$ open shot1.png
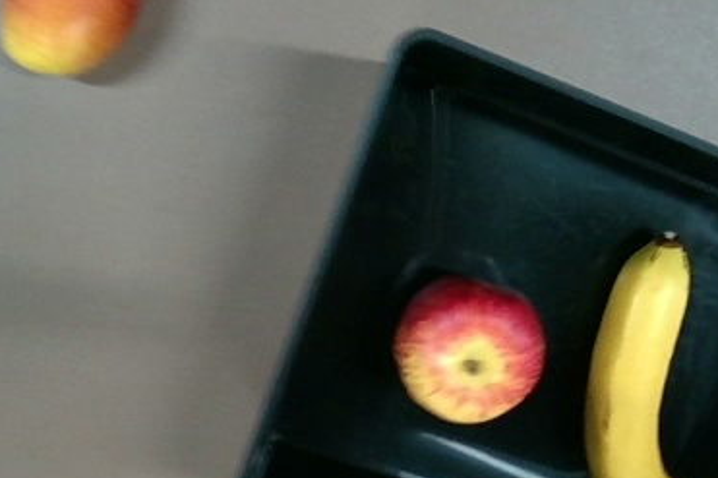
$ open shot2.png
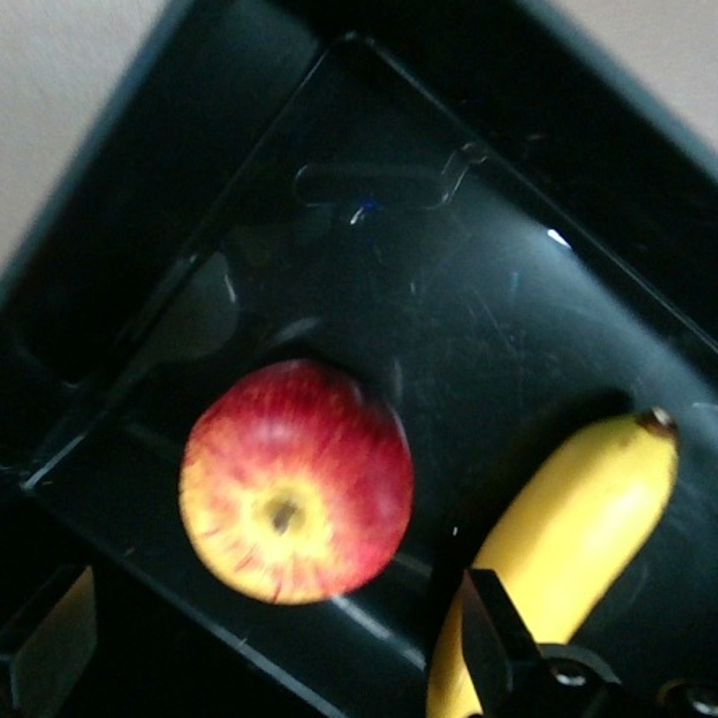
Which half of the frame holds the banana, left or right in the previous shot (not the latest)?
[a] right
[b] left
[a]
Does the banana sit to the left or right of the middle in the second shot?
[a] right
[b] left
[a]
